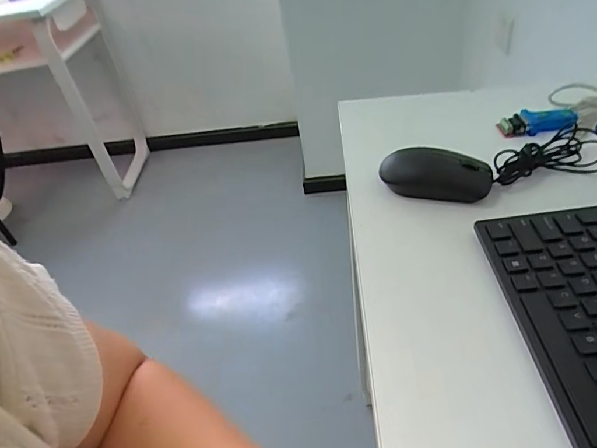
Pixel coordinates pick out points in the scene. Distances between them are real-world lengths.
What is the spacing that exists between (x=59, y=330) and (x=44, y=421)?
0.145ft

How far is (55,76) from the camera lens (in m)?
1.508

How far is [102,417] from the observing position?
283mm

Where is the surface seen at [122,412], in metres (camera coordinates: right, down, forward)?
(-0.110, 0.118, 0.280)

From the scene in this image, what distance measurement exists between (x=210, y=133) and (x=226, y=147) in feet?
0.359

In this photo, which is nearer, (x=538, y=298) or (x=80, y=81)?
(x=538, y=298)

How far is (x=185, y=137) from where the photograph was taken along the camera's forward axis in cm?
194.0

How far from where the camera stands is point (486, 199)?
0.428m

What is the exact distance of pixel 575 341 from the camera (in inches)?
11.57

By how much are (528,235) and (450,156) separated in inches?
4.32

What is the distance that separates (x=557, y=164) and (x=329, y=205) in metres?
1.183

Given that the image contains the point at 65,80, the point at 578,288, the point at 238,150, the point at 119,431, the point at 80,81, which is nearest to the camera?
the point at 119,431

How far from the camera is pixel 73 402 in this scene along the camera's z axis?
24.3 cm

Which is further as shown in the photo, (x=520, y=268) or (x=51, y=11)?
(x=51, y=11)

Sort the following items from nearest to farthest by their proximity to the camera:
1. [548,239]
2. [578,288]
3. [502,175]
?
[578,288] < [548,239] < [502,175]

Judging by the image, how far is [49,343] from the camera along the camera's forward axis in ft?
0.759

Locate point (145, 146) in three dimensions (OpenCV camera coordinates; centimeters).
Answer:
(-66.6, -34.0, 195.5)

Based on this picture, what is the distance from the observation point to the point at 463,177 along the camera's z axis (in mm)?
432

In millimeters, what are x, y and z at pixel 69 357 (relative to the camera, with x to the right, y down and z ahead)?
(-123, 72, 241)

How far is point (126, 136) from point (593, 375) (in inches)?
75.04

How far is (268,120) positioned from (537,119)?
1.432 meters

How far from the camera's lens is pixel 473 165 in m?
0.432

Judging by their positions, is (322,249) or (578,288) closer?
(578,288)
